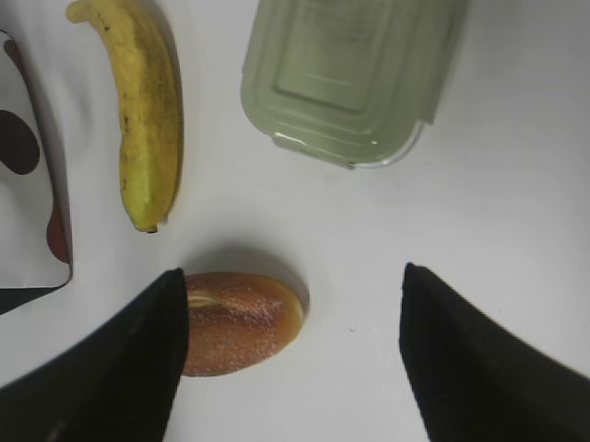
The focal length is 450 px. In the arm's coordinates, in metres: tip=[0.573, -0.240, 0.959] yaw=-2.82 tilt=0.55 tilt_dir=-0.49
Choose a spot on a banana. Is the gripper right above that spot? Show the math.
Banana: at (142, 60)
Where the gripper would land: (396, 233)
Gap right in the picture ~ -0.167 m
Gap up in the picture ~ 0.116 m
Picture right, in the arm's axes = (cos(yaw), sin(yaw)) = (cos(-2.82), sin(-2.82)) = (-0.949, -0.316)
Picture up, in the arm's axes = (-sin(yaw), cos(yaw)) = (0.316, -0.949)
Move = gap right * picture right + gap up * picture up = -0.167 * (-0.949, -0.316) + 0.116 * (0.316, -0.949) = (0.195, -0.057) m
Goal = tip + move = (0.573, -0.240) + (0.195, -0.057) = (0.768, -0.297) m
Length of the move = sqrt(0.195**2 + (-0.057)**2) = 0.203 m
Lined up (within 0.02 m)? 0.203 >= 0.02, so no
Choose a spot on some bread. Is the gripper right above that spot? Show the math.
Bread: at (244, 315)
Where the gripper would land: (396, 233)
Gap right in the picture ~ -0.083 m
Gap up in the picture ~ -0.048 m
Picture right, in the arm's axes = (cos(yaw), sin(yaw)) = (cos(-2.82), sin(-2.82)) = (-0.949, -0.316)
Picture up, in the arm's axes = (-sin(yaw), cos(yaw)) = (0.316, -0.949)
Move = gap right * picture right + gap up * picture up = -0.083 * (-0.949, -0.316) + (-0.048) * (0.316, -0.949) = (0.064, 0.072) m
Goal = tip + move = (0.573, -0.240) + (0.064, 0.072) = (0.637, -0.168) m
Length of the move = sqrt(0.064**2 + 0.072**2) = 0.096 m
Lined up (within 0.02 m)? 0.096 >= 0.02, so no
